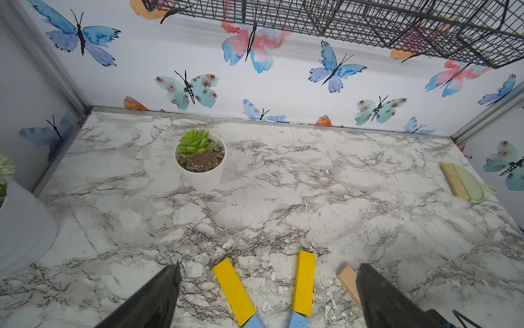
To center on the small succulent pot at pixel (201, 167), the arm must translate left.
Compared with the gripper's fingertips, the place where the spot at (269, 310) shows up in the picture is lower.
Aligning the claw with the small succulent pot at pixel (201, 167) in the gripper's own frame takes 113 millimetres left and 60 millimetres down.
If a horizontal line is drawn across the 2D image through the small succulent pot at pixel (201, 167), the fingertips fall below it.
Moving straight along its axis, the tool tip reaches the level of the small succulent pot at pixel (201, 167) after 228 millimetres.
